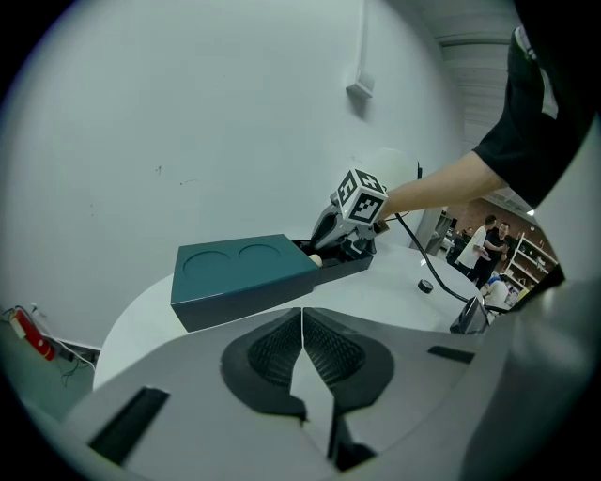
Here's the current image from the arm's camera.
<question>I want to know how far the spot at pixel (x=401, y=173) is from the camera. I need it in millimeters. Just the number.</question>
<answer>339</answer>
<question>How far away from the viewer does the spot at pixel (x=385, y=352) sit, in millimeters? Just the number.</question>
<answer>44</answer>
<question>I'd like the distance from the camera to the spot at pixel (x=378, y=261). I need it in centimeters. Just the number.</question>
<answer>46.1</answer>
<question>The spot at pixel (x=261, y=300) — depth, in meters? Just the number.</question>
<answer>0.211</answer>
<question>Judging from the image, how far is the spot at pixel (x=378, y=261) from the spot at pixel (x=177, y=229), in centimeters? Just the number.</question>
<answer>63.2</answer>
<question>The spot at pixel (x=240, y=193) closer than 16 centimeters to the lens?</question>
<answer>no</answer>
